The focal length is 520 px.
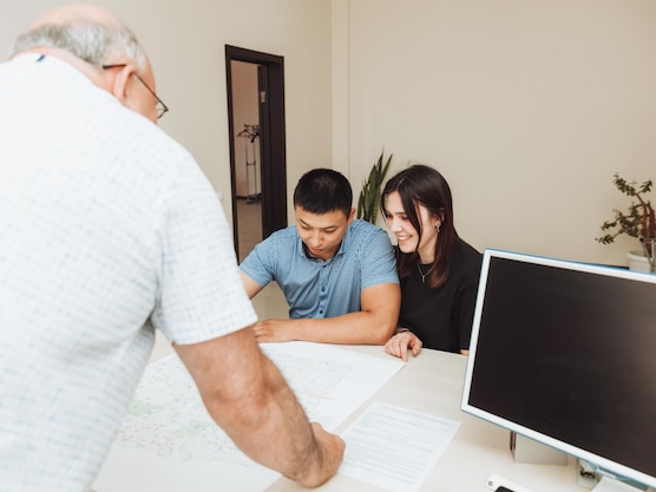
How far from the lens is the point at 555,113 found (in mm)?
4482

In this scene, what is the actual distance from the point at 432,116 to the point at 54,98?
4700 mm

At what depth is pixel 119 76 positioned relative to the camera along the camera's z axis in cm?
76

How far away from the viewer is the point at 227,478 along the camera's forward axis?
1.01 meters

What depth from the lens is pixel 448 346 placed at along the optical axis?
191 cm

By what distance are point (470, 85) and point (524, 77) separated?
467 mm

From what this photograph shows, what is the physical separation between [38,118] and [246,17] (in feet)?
12.8

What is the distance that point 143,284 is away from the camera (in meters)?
0.63

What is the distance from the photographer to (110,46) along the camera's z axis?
0.74 metres

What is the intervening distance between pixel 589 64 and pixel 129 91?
14.7ft

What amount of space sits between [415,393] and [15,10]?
2754 millimetres

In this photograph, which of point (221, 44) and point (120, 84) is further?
point (221, 44)

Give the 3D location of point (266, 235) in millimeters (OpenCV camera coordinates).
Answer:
(-581, -99, 4861)

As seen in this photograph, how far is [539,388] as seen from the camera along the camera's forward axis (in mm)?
929

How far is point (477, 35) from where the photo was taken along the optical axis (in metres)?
4.69

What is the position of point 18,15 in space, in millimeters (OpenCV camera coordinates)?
(-1596, -1185, 2651)

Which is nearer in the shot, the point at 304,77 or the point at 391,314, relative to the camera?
the point at 391,314

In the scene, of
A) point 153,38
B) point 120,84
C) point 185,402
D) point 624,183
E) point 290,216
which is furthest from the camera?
point 290,216

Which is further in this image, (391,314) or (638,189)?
(638,189)

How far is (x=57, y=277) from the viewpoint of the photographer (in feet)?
1.90

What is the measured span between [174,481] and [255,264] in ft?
3.72

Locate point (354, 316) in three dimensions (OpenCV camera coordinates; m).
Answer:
(0.09, 0.24, 1.74)

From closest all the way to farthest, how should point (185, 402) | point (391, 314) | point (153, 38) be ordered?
point (185, 402) < point (391, 314) < point (153, 38)
